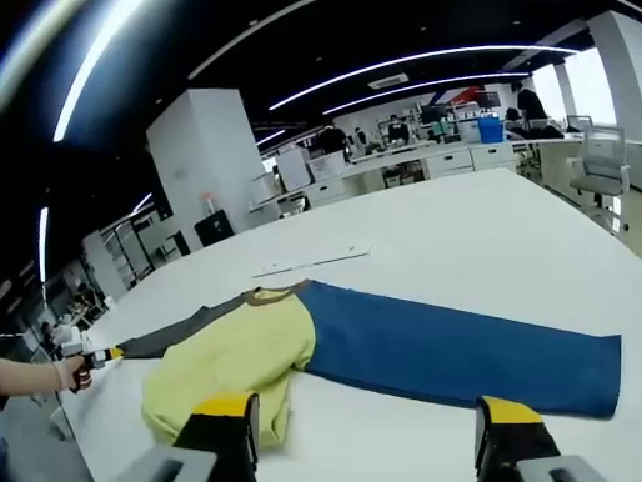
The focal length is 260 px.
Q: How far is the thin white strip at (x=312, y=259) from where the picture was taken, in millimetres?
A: 572 millimetres
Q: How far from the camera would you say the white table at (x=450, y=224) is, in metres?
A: 0.484 metres
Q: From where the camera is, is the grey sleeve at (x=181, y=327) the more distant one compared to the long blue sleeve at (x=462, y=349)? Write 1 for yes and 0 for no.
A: 1
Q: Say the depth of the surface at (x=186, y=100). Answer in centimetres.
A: 254.8 centimetres
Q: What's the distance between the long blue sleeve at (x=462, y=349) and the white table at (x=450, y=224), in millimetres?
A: 343 millimetres
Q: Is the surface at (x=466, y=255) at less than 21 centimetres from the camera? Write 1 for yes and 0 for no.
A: 0
